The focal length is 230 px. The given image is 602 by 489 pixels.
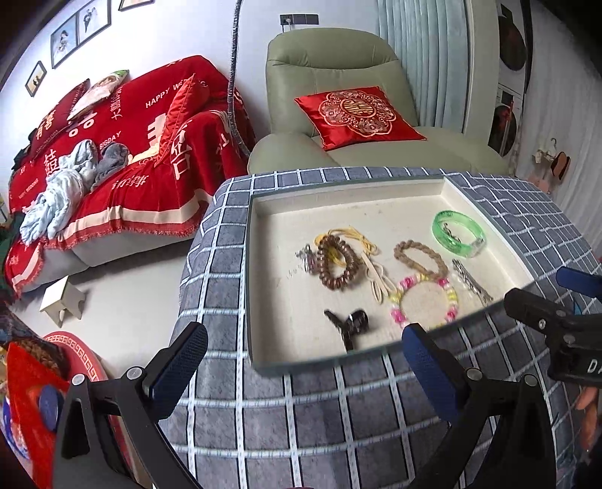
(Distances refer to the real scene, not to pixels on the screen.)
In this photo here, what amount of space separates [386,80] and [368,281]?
1235 millimetres

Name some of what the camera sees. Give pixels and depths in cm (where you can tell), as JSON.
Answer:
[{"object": "silver hair clip", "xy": [470, 276], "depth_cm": 19.9}, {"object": "braided bracelet", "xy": [404, 252]}, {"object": "red cushion", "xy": [357, 113], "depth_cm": 75.1}, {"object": "small stool", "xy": [62, 301]}, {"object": "red throw", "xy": [131, 150], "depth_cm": 98.5}, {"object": "cream-lined tray", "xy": [256, 263]}]

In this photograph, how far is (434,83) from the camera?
820 millimetres

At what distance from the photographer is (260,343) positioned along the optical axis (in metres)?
0.17

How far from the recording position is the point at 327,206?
0.995 feet

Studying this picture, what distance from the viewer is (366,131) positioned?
0.73 meters

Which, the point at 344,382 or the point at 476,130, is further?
the point at 476,130

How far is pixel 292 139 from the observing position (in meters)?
0.70

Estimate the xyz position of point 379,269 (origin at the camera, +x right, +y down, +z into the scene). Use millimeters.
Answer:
(75, 12, 221)

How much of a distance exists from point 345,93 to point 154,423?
108.8 centimetres

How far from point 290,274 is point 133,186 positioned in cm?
88.5

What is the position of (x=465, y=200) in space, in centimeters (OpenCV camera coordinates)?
(22.9, -8.0, 26.2)

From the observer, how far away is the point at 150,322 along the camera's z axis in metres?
0.82

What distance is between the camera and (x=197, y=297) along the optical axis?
21.2 cm

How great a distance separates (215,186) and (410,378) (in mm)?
787

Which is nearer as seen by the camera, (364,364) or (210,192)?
(364,364)

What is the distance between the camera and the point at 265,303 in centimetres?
20.5
